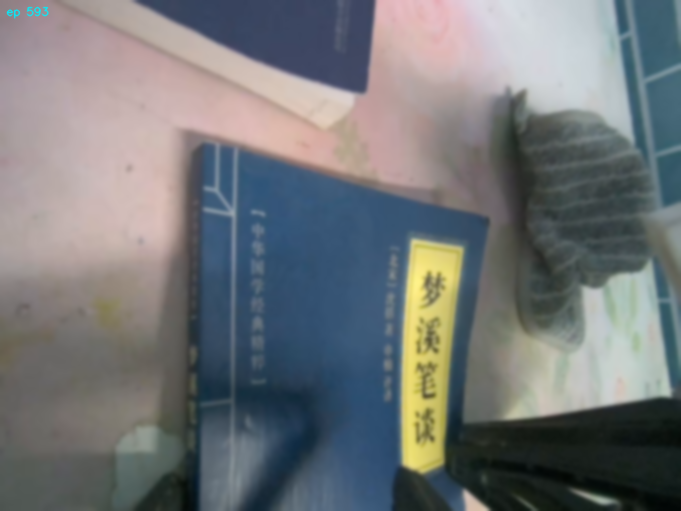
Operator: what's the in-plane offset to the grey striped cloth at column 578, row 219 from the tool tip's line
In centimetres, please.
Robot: right 17.1; up 2.6
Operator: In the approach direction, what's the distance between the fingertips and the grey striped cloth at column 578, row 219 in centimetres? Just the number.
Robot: 13.7
